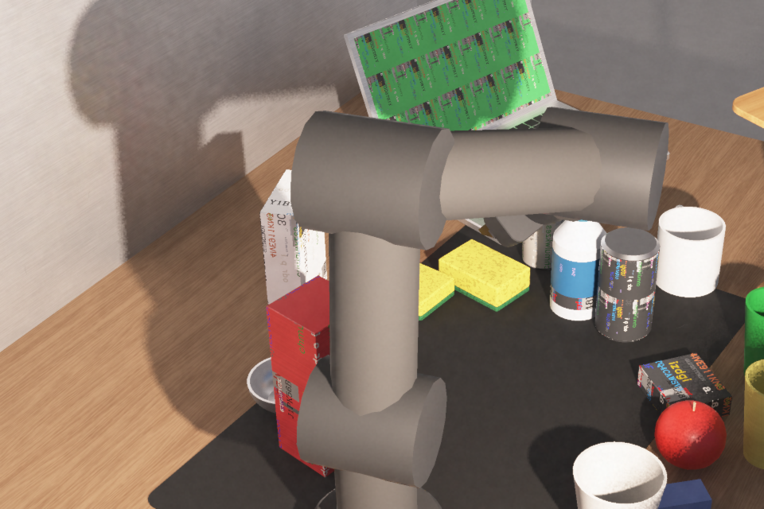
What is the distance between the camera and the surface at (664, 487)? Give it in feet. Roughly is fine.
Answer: 4 ft
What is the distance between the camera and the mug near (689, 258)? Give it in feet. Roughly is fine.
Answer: 5 ft
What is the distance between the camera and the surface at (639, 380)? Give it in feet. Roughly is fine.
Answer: 5 ft
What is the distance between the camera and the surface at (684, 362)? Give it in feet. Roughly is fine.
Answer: 5 ft
